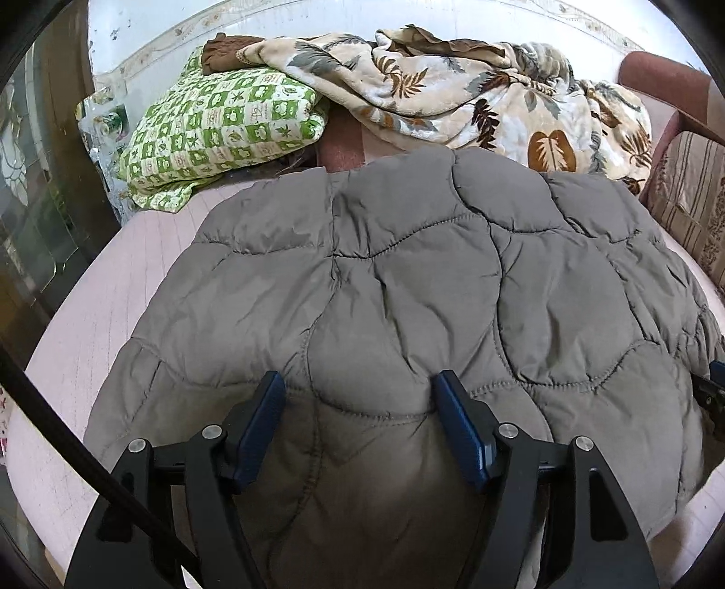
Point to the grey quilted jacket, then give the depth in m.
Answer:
(408, 290), 0.123 m

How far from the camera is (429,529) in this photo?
6.9 cm

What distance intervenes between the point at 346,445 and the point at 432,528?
0.045 metres

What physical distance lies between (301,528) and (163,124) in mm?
670

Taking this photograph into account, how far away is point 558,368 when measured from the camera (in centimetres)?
8.8

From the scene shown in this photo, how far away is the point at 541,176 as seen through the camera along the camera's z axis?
187mm

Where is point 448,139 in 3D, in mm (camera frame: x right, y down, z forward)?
(155, -290, 420)

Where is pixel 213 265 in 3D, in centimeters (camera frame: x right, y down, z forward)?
(-10.0, -2.5, 17.0)

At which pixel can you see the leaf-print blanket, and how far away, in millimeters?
(453, 91), 388 millimeters

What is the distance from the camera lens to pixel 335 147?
0.485 m

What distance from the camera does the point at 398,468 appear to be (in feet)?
0.276

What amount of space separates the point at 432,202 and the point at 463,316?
0.075 meters

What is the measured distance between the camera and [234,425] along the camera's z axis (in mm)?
75

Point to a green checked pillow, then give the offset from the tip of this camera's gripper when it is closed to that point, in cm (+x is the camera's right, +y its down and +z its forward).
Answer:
[217,132], offset (-25.4, -33.6, 24.7)

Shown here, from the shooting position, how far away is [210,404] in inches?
4.39

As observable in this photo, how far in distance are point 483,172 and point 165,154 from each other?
57.5cm

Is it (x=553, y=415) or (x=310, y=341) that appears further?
(x=310, y=341)

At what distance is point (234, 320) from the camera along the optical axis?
5.31 inches

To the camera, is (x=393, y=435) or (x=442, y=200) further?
(x=442, y=200)

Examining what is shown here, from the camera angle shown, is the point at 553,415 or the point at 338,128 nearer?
the point at 553,415
